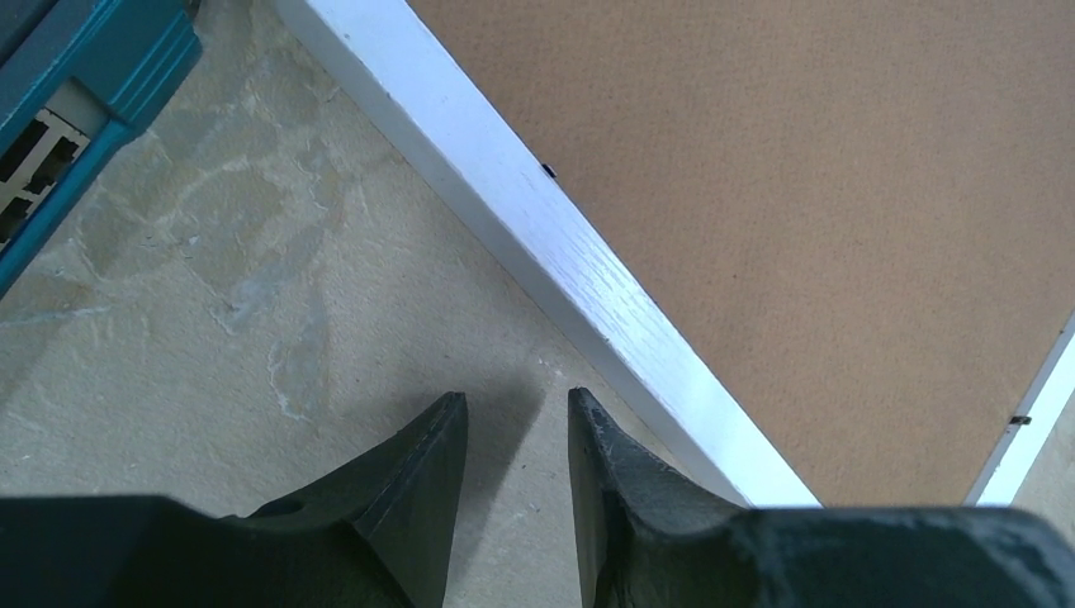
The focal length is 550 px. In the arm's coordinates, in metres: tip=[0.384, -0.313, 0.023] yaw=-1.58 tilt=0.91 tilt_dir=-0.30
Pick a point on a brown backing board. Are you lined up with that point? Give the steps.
Brown backing board: at (808, 152)
Where the gripper would land if it went straight down: (506, 396)
Error right in the image ≈ 0.114 m
Error up in the image ≈ 0.085 m
Image right, in the arm's axes = (cos(yaw), sin(yaw)) = (cos(-1.58), sin(-1.58)) = (-0.009, -1.000)
Image up, in the arm's axes = (-sin(yaw), cos(yaw)) = (1.000, -0.009)
Move = error right · image right + error up · image up = 0.114 · (-0.009, -1.000) + 0.085 · (1.000, -0.009) = (0.084, -0.115) m
Target = tip + move = (0.384, -0.313) + (0.084, -0.115) = (0.468, -0.428) m
Length of the move = √(0.084² + (-0.115)²) = 0.142 m
Lined up (within 0.02 m)? 0.142 ≥ 0.02, so no
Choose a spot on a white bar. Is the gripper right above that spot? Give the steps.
White bar: at (368, 38)
Where the gripper would land if it went straight down: (506, 396)
Error right in the image ≈ -0.041 m
Error up in the image ≈ 0.087 m
Image right, in the arm's axes = (cos(yaw), sin(yaw)) = (cos(-1.58), sin(-1.58)) = (-0.009, -1.000)
Image up, in the arm's axes = (-sin(yaw), cos(yaw)) = (1.000, -0.009)
Move = error right · image right + error up · image up = -0.041 · (-0.009, -1.000) + 0.087 · (1.000, -0.009) = (0.087, 0.040) m
Target = tip + move = (0.384, -0.313) + (0.087, 0.040) = (0.471, -0.273) m
Length of the move = √(0.087² + 0.040²) = 0.096 m
Lined up (within 0.02 m)? 0.096 ≥ 0.02, so no
